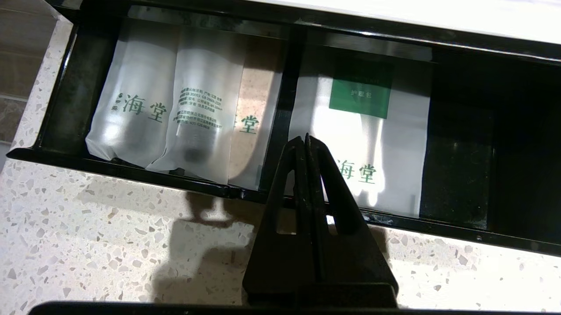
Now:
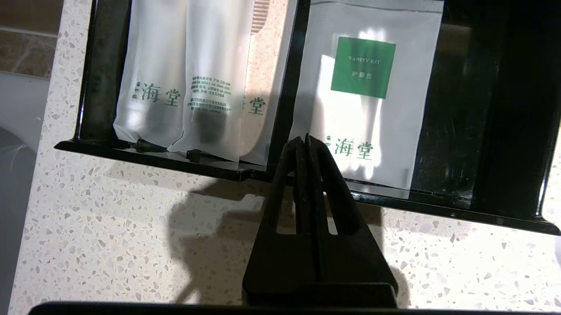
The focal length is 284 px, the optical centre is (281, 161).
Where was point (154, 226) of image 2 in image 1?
out of view
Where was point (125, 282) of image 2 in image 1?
out of view
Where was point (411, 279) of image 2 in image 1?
out of view
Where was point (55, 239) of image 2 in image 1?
out of view
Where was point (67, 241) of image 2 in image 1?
out of view
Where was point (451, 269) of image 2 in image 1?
out of view
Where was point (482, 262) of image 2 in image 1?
out of view
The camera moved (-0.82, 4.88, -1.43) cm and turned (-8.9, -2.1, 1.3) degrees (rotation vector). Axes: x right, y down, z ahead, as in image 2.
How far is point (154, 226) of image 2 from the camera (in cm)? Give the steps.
In image 1: out of view, so can't triangulate
Depth by eye ≈ 17.5 cm
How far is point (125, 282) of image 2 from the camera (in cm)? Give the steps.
In image 1: out of view, so can't triangulate
Depth by eye ≈ 17.6 cm
